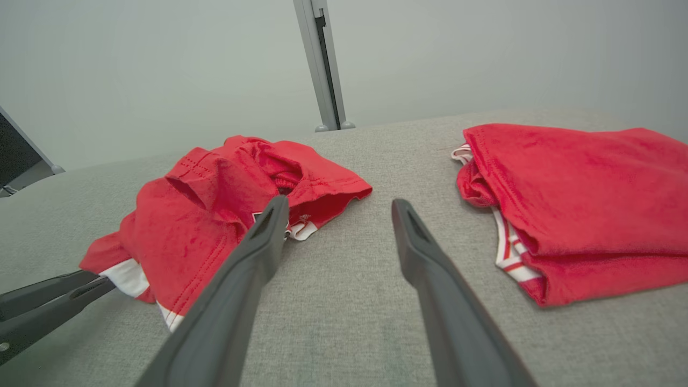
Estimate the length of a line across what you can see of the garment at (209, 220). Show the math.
True span ≈ 19.5 cm
Edge pixels: (117, 286), (312, 149)
Apparent span = √((312 − 117)² + (286 − 149)²) = 238 px
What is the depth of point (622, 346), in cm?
13.5
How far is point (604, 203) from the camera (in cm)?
17.7
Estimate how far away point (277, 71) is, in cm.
62.9
